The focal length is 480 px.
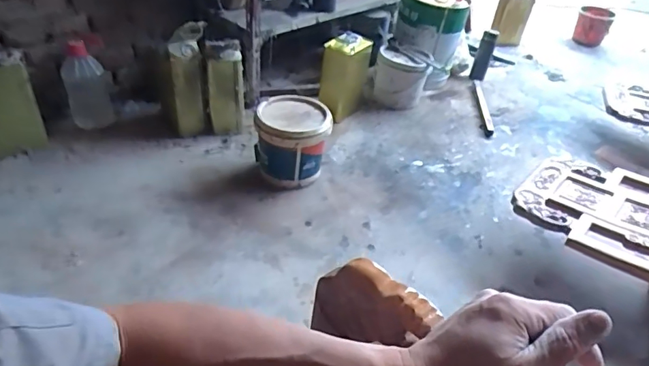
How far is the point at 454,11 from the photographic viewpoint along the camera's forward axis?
5.696 feet

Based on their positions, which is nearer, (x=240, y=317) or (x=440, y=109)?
(x=240, y=317)

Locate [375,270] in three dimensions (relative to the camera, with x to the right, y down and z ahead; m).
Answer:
(0.046, 0.080, 0.438)

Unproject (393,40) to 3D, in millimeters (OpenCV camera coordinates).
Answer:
(256, -529, 1794)

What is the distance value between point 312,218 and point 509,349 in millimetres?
1014

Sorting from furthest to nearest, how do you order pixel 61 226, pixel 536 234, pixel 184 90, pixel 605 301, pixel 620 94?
pixel 620 94, pixel 184 90, pixel 536 234, pixel 61 226, pixel 605 301

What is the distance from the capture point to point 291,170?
1.343 meters

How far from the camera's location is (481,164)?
5.153 feet

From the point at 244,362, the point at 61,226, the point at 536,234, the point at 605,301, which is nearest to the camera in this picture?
the point at 244,362

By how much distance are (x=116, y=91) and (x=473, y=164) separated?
4.264 feet

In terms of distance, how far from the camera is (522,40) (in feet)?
8.220

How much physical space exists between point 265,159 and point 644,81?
2064mm

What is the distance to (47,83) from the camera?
5.066ft

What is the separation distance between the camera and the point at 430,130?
1.711 meters

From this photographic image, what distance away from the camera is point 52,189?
4.068ft

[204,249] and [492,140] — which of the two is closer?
[204,249]

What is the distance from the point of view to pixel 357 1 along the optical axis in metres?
1.922

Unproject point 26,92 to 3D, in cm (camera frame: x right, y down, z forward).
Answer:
(-80.5, -24.5, 130.1)

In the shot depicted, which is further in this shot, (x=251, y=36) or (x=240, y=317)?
(x=251, y=36)

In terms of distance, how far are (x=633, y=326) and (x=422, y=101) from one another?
105.8 centimetres

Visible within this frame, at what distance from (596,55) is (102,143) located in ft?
7.853

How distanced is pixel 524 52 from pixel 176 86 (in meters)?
1.771

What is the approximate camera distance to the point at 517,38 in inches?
93.46
